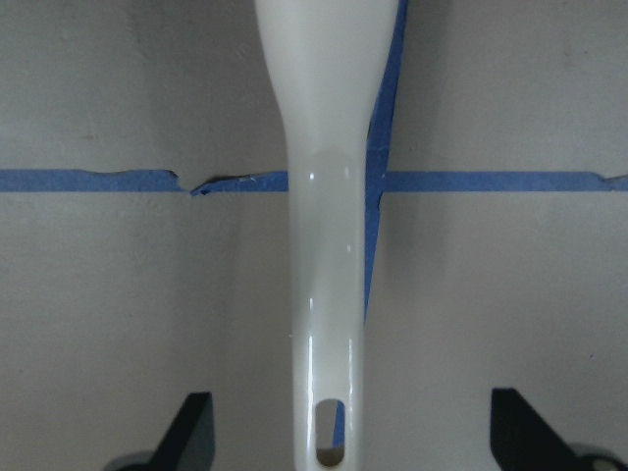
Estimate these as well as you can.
Q1. The point at (31, 450) vs the point at (42, 231): is the first one nearer the camera? Yes or no?
A1. No.

Q2. So is the point at (157, 414) further from the camera than 20 inches, would you say? Yes or no?
A2. No.

Q3. What's the depth to the point at (471, 182)? No need to be exact.
A3. 8 inches.

